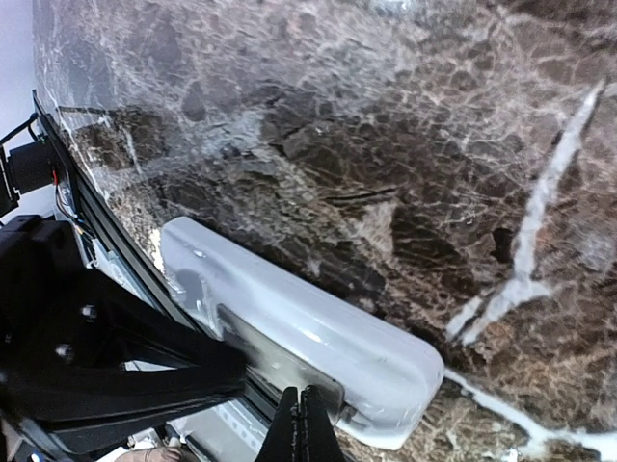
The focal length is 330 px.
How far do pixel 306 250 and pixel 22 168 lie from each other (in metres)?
0.404

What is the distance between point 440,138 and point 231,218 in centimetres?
8.7

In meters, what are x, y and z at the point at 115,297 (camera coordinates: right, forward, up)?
(-0.074, 0.116, -0.026)

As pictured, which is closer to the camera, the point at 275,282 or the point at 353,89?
the point at 353,89

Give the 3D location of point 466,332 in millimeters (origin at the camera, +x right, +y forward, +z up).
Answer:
(45, 78, -27)

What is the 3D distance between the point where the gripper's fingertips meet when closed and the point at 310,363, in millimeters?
13

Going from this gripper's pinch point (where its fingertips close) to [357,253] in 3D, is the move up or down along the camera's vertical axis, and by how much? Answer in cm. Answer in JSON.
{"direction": "up", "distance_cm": 4.6}

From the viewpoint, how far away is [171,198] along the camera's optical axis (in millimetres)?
158

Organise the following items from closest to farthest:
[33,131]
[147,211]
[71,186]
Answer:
[147,211] → [71,186] → [33,131]

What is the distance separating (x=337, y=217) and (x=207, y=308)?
0.066 m

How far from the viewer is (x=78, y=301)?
4.12 inches

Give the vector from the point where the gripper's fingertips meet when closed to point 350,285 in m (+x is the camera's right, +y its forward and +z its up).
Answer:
(0.015, 0.007, 0.035)

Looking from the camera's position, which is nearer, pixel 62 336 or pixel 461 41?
pixel 461 41

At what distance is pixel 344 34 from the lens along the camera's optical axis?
0.228 feet

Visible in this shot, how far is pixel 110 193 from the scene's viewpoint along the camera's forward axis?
9.09 inches

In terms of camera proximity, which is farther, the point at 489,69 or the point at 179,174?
the point at 179,174

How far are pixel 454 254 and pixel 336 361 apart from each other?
0.144 feet

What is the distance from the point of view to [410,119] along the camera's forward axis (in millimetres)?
69

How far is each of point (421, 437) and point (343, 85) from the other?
0.125m

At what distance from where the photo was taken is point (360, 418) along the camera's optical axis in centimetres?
8.9

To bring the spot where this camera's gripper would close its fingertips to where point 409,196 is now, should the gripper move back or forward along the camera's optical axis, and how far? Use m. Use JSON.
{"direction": "back", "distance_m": 0.017}

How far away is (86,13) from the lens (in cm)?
16.4

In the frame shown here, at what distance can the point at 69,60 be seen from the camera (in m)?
0.214

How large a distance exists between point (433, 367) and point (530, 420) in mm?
40

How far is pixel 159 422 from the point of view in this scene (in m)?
0.099

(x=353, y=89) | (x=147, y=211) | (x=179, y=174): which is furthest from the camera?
(x=147, y=211)

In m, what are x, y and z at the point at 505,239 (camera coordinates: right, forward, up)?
(0.046, 0.064, -0.002)
